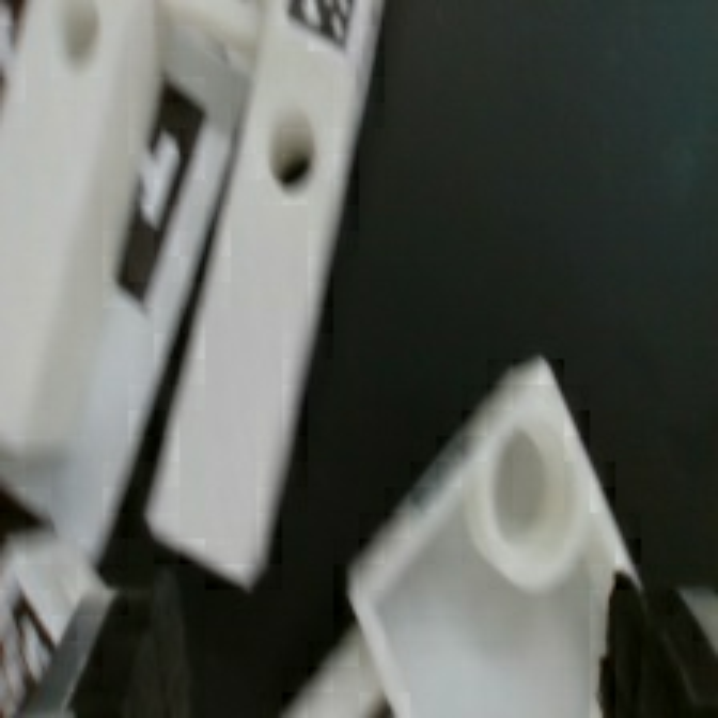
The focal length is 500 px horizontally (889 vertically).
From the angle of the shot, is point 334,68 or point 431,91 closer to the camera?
point 334,68

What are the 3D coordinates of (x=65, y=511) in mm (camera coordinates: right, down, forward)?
(-102, 30, 173)

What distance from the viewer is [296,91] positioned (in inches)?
6.12

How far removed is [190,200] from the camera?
18.1cm

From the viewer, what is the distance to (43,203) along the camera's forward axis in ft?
0.497

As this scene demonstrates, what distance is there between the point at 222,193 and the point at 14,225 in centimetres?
6.3

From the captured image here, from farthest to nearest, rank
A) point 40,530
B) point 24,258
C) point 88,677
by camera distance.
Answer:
1. point 40,530
2. point 24,258
3. point 88,677

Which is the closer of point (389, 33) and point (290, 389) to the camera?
point (290, 389)

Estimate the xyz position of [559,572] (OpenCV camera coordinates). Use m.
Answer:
(0.059, 0.037, 0.154)

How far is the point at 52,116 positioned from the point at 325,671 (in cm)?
13.1

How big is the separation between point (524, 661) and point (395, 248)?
92 millimetres

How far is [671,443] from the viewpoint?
0.182 m

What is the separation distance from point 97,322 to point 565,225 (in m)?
0.167

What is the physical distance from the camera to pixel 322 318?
0.593 ft

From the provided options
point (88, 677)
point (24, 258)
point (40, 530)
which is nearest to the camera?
point (88, 677)

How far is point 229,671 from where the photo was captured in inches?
6.80

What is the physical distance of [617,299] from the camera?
0.604ft

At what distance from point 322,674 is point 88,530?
3.32 inches

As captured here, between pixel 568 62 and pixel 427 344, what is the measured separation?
8.0 centimetres

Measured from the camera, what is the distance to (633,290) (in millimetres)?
185

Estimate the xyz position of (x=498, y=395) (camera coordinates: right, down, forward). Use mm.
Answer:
(48, 9, 181)

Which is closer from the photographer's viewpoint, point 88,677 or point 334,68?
point 88,677

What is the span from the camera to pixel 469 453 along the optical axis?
0.157 metres
